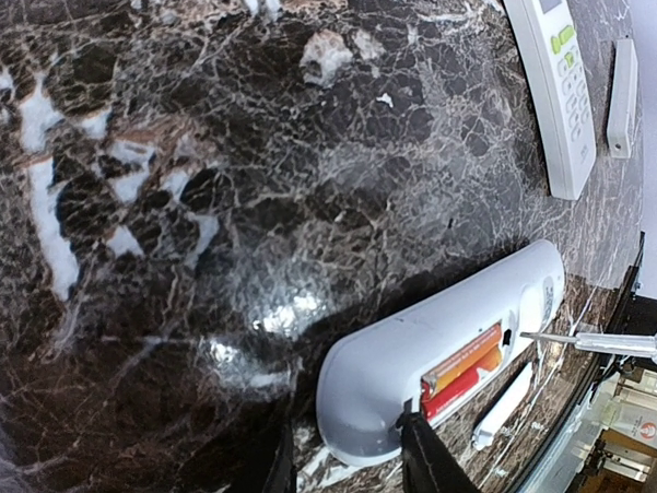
**If the white remote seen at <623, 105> were knocked straight sideways toward the farther of the photo's left and right edges, which edge would it head for, right or left? Answer in JSON.**
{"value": "left"}

**Suppose a robot must pull the orange battery seen at <455, 366>, not push it, so it lines up with the image centre. Which side of the orange battery seen at <455, 366> should the gripper hold, right or left? Answer in JSON.**
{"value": "left"}

**If someone wants to set a spoon beside the white remote on the same side as the gripper, which side, left or right, in the camera's view should they use? Answer in JSON.**
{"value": "left"}

